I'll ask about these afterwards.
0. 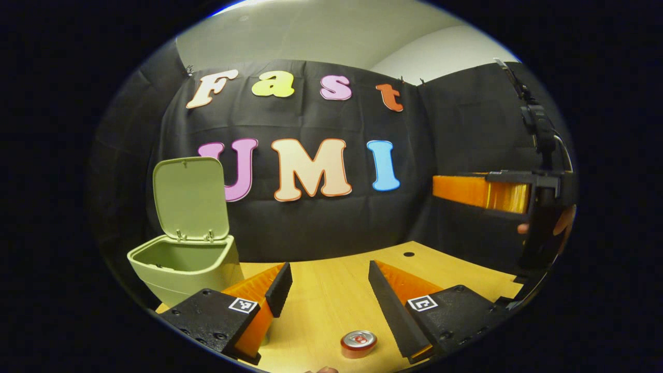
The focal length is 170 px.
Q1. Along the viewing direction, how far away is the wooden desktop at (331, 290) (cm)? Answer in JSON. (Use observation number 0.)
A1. {"result_cm": 43.7}

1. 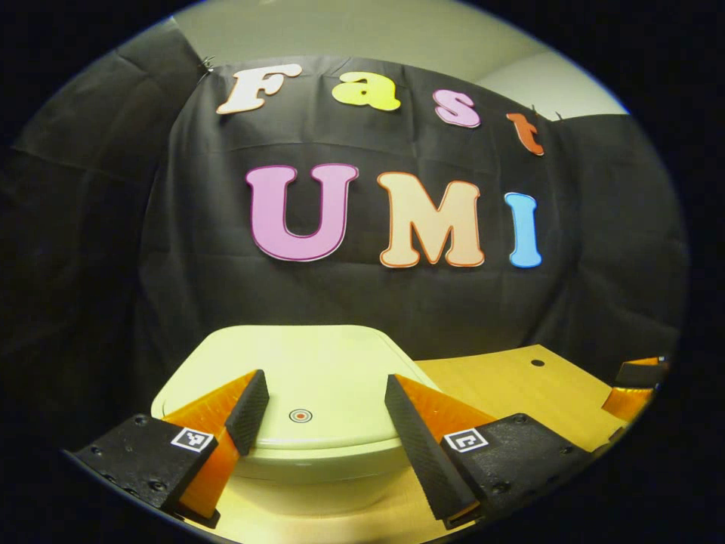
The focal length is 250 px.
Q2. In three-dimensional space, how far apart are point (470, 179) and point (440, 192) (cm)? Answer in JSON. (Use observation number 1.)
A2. {"result_cm": 13.4}

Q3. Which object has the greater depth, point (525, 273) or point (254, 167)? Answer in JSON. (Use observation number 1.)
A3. {"result": "point (525, 273)"}

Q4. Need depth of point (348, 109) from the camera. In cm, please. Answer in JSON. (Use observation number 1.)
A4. {"result_cm": 58.3}

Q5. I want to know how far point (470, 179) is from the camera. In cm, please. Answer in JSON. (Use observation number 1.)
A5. {"result_cm": 66.3}

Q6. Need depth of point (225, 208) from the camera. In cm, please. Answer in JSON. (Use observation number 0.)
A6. {"result_cm": 29.0}

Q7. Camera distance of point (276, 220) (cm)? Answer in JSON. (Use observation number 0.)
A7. {"result_cm": 65.5}

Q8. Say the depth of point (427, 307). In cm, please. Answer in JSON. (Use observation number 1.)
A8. {"result_cm": 67.9}

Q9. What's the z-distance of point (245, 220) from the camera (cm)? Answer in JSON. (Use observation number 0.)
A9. {"result_cm": 62.1}

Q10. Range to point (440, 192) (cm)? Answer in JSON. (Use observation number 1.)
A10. {"result_cm": 65.4}

